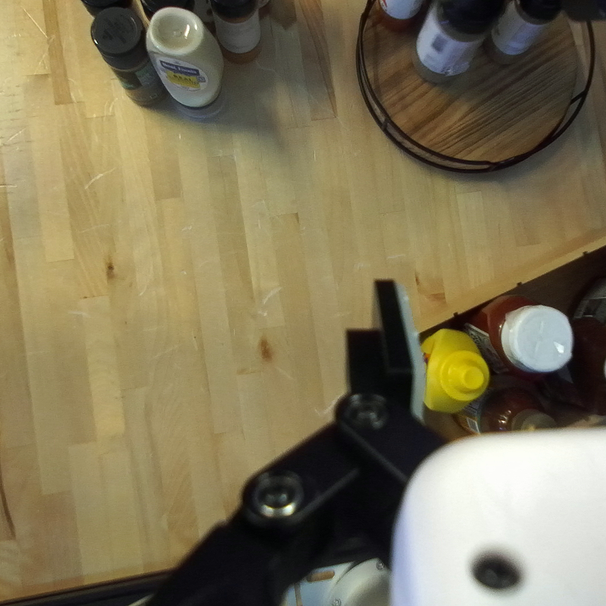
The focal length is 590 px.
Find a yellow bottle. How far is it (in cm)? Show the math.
Position in the image: (456, 373)
Edges: (453, 330), (458, 411)
Size in the image = sqrt((458 - 453)^2 + (411 - 330)^2) = 81 px
Physical size ≈ 6.7 cm
Depth = focal length * physical size / size in the image = 590 * 6.7 / 81 = 48.8 cm
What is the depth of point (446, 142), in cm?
59.7
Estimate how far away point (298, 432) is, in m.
0.593
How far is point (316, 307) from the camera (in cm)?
60.2
